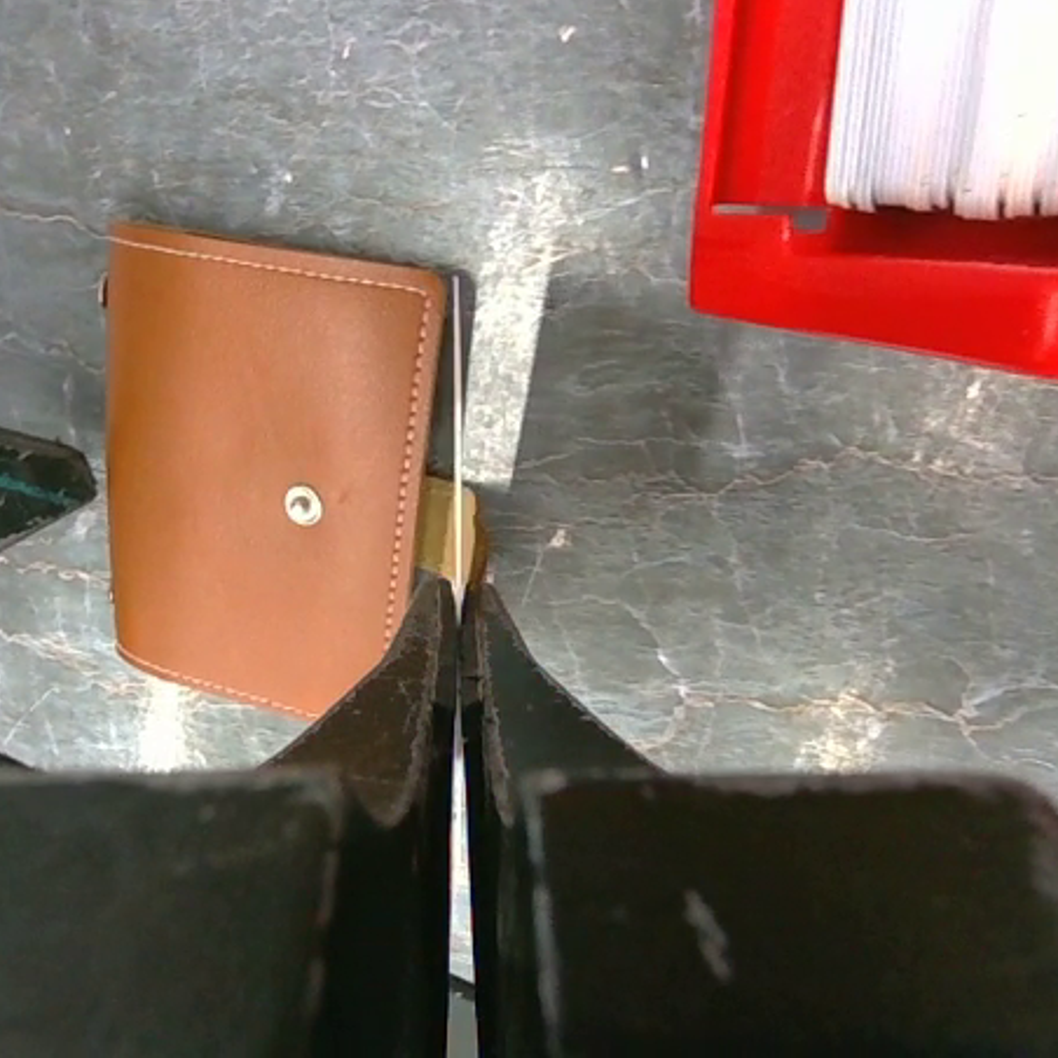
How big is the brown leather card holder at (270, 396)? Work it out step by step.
Physical size: about 10.2 cm
Opposite edges: (226, 694), (282, 248)
Size in the image = sqrt((282 - 226)^2 + (694 - 248)^2) = 450 px
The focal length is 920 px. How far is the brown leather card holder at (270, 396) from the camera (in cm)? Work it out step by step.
Depth = focal length * physical size / size in the image = 920 * 10.2 / 450 = 20.9 cm
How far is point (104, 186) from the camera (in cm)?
20.8
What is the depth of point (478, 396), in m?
0.190
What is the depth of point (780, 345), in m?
0.167
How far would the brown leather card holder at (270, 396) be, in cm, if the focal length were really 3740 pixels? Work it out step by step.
Depth = focal length * physical size / size in the image = 3740 * 10.2 / 450 = 84.8 cm
